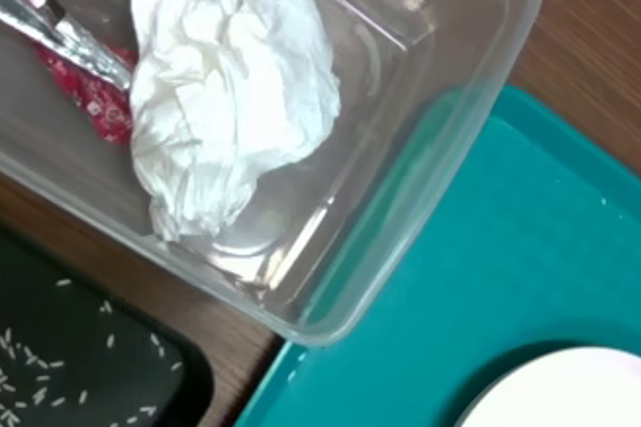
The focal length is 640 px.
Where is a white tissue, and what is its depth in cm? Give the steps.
Pixel: (236, 83)
Opposite edges: (134, 83), (338, 83)
Apparent size = 338 − 134 = 204 px
Real size ≈ 10.0 cm
Depth = focal length × real size ÷ apparent size = 640 × 10.0 ÷ 204 = 31.4 cm
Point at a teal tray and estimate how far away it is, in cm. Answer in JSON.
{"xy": [557, 261], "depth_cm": 38.5}
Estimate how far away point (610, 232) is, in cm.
39.1
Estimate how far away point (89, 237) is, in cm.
33.3
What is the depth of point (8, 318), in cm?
32.6
